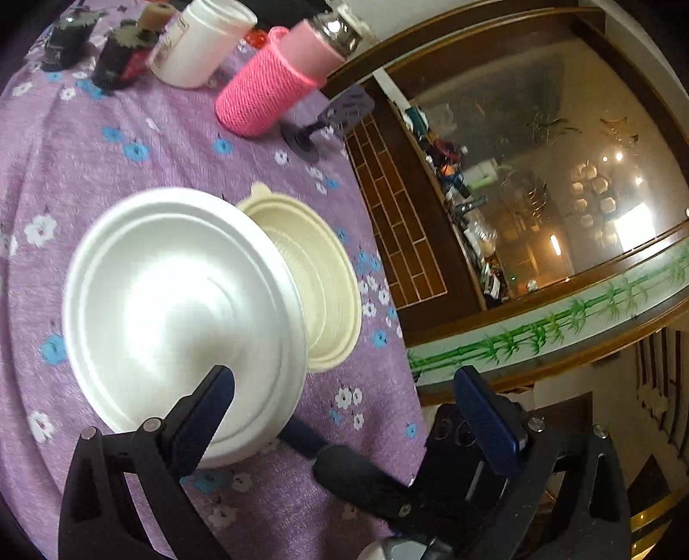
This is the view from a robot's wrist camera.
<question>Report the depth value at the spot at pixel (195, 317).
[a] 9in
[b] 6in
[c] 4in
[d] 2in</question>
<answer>b</answer>
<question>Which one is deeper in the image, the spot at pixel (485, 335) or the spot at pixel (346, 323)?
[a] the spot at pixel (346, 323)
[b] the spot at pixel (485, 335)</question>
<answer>b</answer>
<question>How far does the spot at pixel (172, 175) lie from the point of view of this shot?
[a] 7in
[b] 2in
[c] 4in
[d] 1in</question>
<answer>a</answer>
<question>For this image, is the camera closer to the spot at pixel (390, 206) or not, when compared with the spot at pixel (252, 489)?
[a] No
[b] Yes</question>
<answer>a</answer>
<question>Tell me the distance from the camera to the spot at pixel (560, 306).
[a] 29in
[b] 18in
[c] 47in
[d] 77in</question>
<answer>a</answer>
